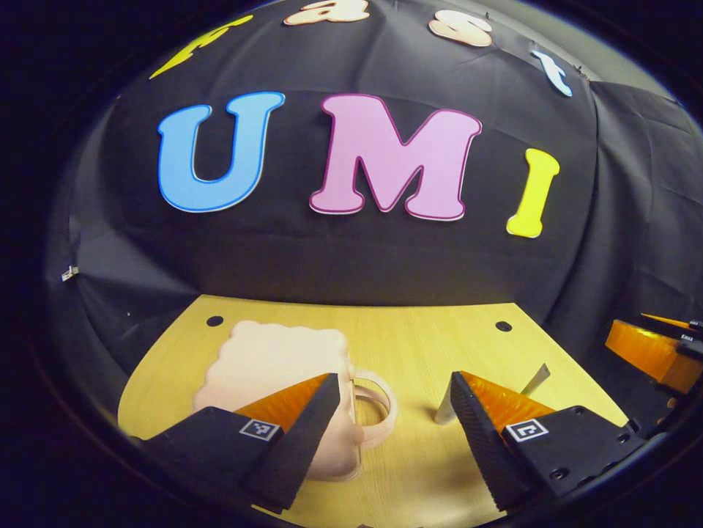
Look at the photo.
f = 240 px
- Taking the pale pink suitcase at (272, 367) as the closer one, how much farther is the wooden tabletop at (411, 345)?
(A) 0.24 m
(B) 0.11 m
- (A)
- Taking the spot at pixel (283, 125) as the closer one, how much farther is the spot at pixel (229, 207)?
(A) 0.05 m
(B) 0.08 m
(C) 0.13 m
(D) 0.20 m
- (B)
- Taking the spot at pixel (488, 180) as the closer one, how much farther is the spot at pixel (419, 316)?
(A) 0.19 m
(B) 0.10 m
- (A)
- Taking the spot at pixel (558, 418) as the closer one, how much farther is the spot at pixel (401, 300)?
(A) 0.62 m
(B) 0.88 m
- (A)
